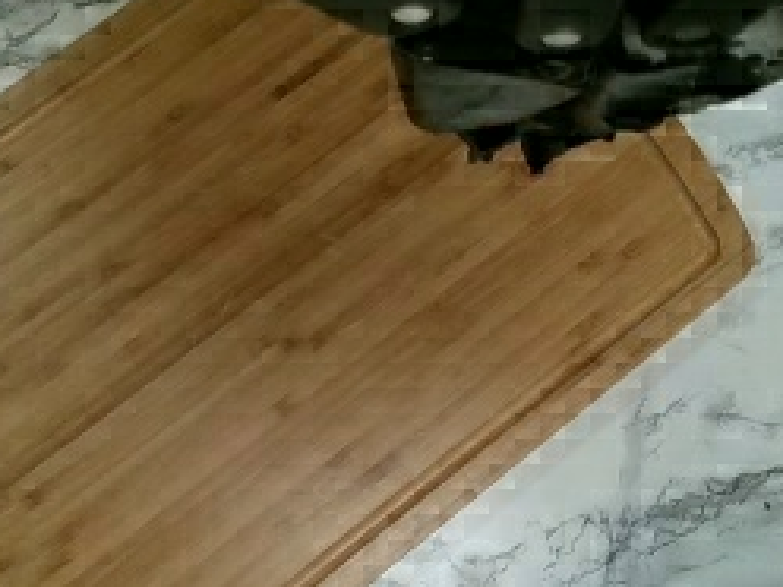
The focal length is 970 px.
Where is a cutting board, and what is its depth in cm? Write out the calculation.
Position in the image: (257, 370)
Edges: (63, 53), (421, 530)
Apparent size = √((421 − 63)² + (530 − 53)²) = 596 px
Physical size ≈ 29.1 cm
Distance from the camera = focal length × physical size ÷ apparent size = 970 × 29.1 ÷ 596 = 47.4 cm
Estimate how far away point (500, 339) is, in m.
0.459
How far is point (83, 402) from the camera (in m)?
0.456
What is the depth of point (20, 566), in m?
0.446
